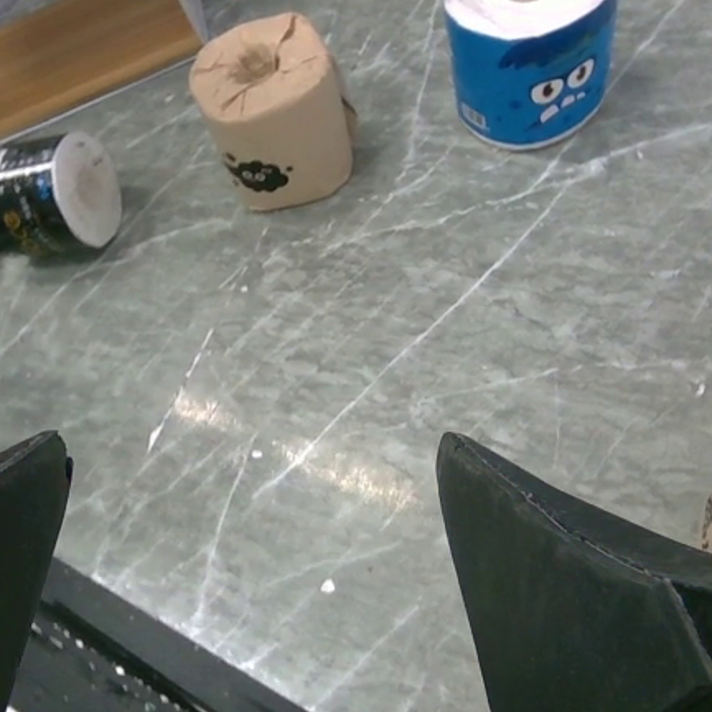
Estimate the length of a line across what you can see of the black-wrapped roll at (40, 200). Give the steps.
Physical size ≈ 9.5 cm
Edge pixels: (30, 141), (50, 255)
Size in the image = √((50 − 30)² + (255 − 141)²) = 116 px
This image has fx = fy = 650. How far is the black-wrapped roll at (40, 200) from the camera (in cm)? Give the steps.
Distance from the camera = focal length × physical size / size in the image = 650 × 9.5 / 116 = 53.2 cm
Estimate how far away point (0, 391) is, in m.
0.576
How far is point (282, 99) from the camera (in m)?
0.453
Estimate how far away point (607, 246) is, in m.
0.453
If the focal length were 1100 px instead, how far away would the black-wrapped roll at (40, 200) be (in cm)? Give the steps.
Distance from the camera = focal length × physical size / size in the image = 1100 × 9.5 / 116 = 90.1 cm
